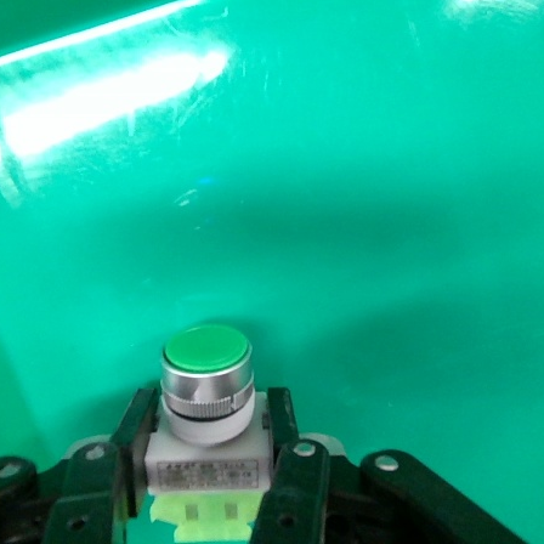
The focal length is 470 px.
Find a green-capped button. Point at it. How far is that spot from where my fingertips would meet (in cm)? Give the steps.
Where the fingertips would meet: pixel (213, 435), depth: about 16.4 cm
Green-capped button: pixel (203, 349), depth: about 13.9 cm
Ahead = object depth - fingertip depth = 13.9 - 16.4 = -2.5 cm
Right of the fingertips: about -0.1 cm
Down from the fingertips: about -3.5 cm
Total distance = sqrt(ahead^2 + right^2 + down^2) = sqrt((-2.5)^2 + (-0.1)^2 + (-3.5)^2) = 4.3 cm
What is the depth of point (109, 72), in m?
0.14
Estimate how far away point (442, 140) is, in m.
0.15
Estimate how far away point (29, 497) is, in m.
0.11
